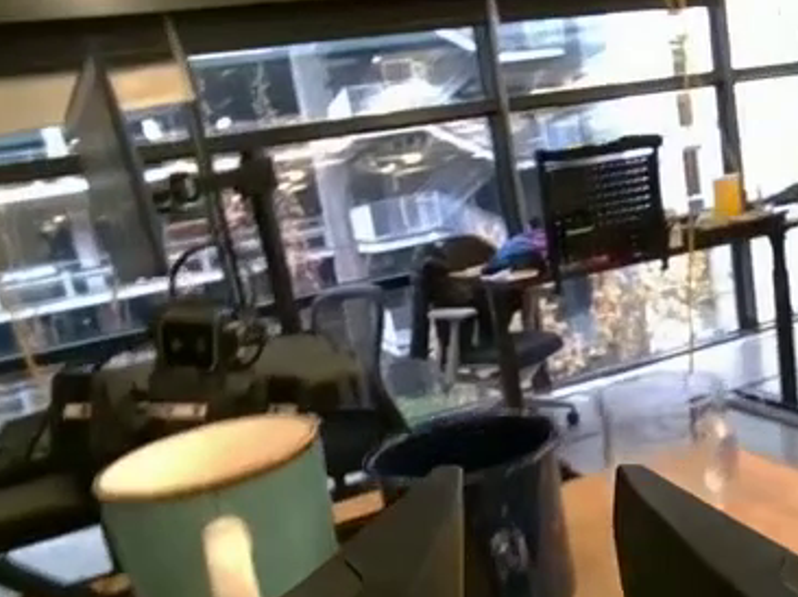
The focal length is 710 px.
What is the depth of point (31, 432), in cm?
126.1
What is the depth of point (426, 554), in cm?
7.5
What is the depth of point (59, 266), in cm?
348.4
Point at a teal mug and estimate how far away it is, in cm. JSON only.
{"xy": [216, 500], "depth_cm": 27.0}
